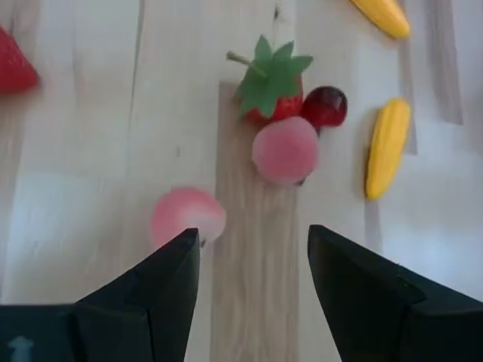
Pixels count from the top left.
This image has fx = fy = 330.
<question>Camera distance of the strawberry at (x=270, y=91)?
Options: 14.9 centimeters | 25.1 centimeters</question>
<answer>14.9 centimeters</answer>
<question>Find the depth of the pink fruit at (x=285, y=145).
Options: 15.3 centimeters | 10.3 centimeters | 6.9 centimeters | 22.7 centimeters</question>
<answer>15.3 centimeters</answer>
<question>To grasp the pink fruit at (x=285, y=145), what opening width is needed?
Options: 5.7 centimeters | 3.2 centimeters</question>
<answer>3.2 centimeters</answer>
